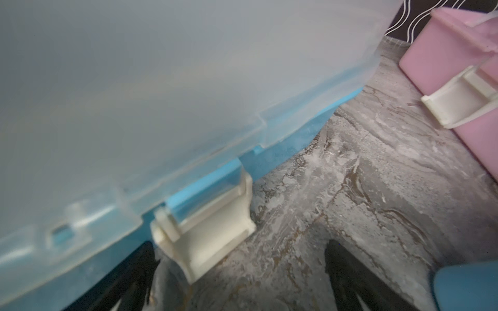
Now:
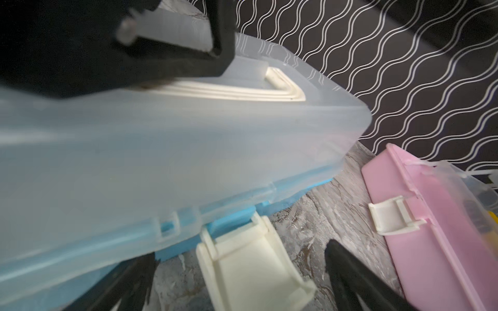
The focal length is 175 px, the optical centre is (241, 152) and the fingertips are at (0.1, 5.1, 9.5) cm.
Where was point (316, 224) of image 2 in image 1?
[357, 143]
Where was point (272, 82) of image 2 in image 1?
out of view
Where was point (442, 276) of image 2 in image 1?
out of view
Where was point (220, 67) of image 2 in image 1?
out of view
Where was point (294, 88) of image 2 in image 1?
out of view
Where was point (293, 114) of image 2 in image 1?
out of view
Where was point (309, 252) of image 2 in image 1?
[356, 176]
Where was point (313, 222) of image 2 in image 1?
[352, 141]
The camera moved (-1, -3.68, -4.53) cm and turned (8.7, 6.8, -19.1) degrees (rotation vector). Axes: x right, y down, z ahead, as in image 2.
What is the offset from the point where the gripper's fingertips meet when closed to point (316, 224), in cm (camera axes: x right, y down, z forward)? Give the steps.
Same point in image 1: (357, 143)
Lens distortion: small, but non-square pixels can throw off triangulation
Estimated depth: about 24.2 cm
Right of the camera: about 10.3 cm
Down from the camera: about 9.4 cm
From the fingertips = (right, down, depth) - fingertips = (10.3, 9.4, 24.2) - (0.1, 5.1, 9.5) = (10.2, 4.3, 14.7) cm
Would closing now pinch that exact spot? no
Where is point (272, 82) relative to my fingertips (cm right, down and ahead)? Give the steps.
Same point in image 1: out of view, so can't triangulate
Estimated depth: about 11.2 cm
Right of the camera: about 2.0 cm
Down from the camera: about -4.2 cm
From the fingertips = (right, down, depth) - fingertips = (2.0, -4.2, 11.2) - (0.1, 5.1, 9.5) = (1.9, -9.3, 1.7) cm
Would closing now pinch that exact spot? no
